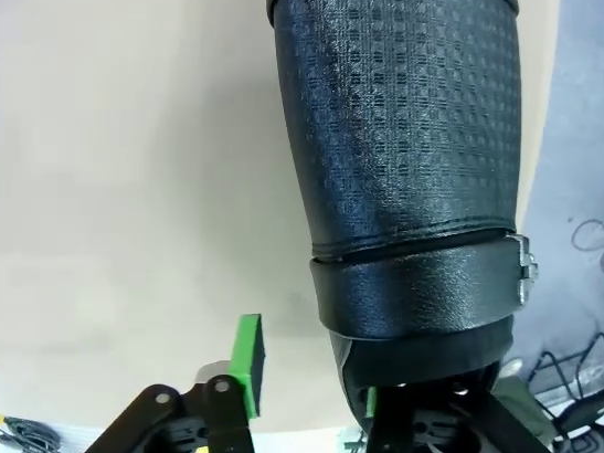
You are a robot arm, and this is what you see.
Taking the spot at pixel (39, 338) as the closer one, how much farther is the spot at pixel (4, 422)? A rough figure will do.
0.41 m
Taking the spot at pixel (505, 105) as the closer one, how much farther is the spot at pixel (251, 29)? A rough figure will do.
0.03 m
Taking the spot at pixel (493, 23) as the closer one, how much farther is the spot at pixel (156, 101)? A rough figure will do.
0.05 m
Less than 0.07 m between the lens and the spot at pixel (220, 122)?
no
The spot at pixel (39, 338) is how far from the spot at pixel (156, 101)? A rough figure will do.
0.22 m
